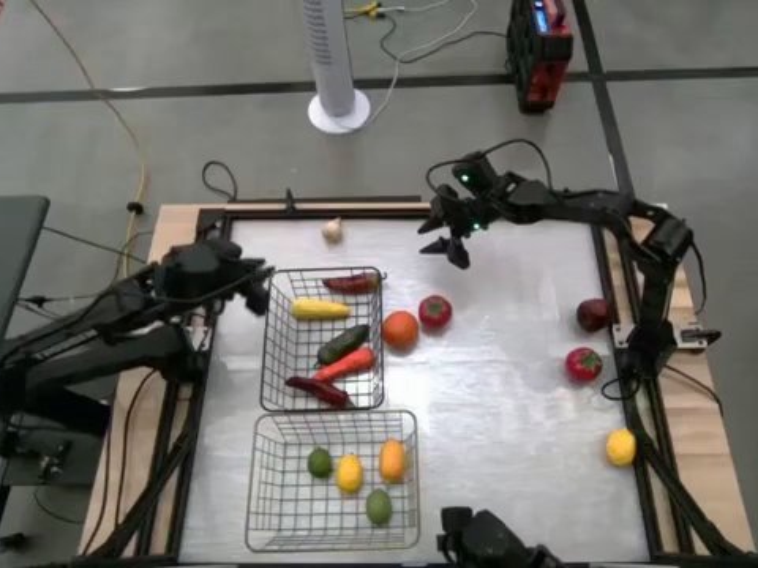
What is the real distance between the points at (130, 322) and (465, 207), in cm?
60.4
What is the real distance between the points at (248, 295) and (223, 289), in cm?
4.6
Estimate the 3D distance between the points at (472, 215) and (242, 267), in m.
0.438
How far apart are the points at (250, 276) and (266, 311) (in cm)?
6.9
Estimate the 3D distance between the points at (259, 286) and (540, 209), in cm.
49.1
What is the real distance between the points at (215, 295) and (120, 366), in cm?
21.7
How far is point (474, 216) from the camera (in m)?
0.952
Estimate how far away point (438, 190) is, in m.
1.025
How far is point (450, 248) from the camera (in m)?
0.951
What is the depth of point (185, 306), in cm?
80.3
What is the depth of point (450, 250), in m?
0.950
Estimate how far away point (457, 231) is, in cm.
98.2
